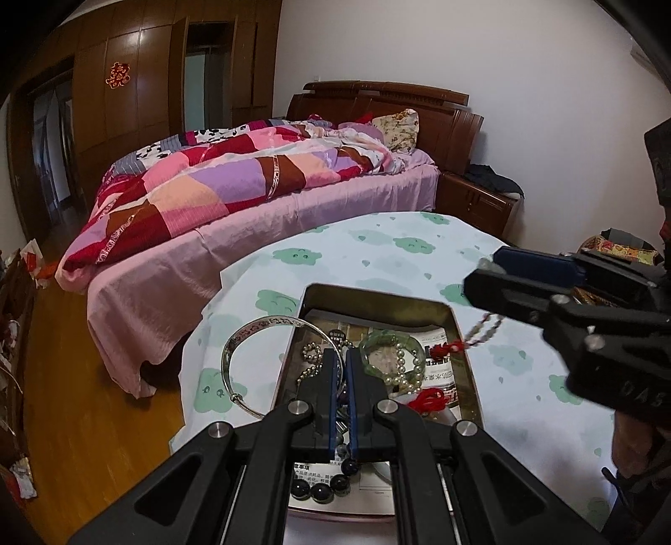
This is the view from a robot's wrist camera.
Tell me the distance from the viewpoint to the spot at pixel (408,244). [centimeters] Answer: The spot at pixel (408,244) sits about 39.9cm away.
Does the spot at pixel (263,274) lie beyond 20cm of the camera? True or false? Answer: True
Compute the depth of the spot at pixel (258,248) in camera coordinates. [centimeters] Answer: Its depth is about 80.6cm.
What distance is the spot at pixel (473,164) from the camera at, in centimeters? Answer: I'd say 151.6cm.
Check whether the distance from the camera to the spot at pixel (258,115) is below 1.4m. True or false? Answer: False
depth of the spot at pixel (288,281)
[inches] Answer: The camera is 12.0in from the spot at pixel (288,281).
